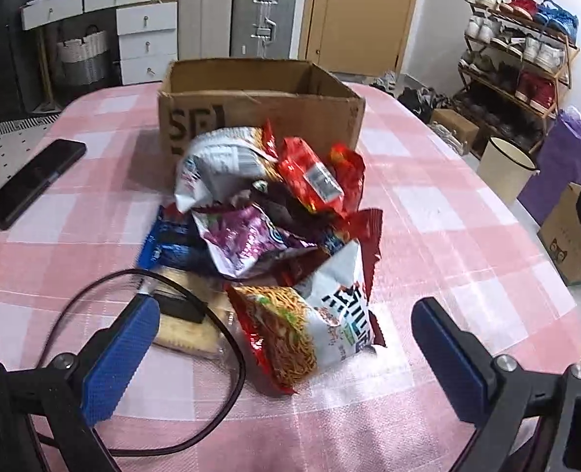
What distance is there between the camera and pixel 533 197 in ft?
3.649

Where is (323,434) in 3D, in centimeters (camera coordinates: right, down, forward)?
(2.1, 12.6, 16.0)

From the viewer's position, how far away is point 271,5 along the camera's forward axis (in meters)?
1.274

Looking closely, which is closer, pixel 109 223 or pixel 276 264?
pixel 276 264

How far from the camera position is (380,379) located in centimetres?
19.1

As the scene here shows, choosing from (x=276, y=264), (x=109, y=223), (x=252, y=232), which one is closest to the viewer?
(x=252, y=232)

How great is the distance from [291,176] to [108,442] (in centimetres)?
22.4

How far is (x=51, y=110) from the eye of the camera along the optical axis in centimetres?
133.2

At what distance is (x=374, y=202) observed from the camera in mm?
327

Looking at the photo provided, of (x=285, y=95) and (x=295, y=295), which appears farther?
(x=285, y=95)

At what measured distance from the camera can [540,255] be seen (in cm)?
30.2

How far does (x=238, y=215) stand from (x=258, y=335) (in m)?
0.079

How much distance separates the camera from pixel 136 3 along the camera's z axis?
3.549 ft

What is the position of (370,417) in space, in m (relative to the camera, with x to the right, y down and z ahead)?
(0.053, 0.122, 0.170)

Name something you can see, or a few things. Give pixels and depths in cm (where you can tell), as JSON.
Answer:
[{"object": "biscuit pack", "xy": [190, 331], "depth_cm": 18.6}, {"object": "black phone", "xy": [34, 184], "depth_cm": 26.1}, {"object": "open cardboard box", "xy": [262, 100], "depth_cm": 24.7}, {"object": "noodle packet", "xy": [318, 321], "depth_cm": 16.0}, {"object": "pink checked tablecloth", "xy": [441, 218], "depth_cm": 32.4}, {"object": "black cable", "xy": [242, 368]}]

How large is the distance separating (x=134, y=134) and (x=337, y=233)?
0.334 meters

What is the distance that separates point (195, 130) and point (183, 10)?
4.960 ft

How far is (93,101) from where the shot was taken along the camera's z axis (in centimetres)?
44.9
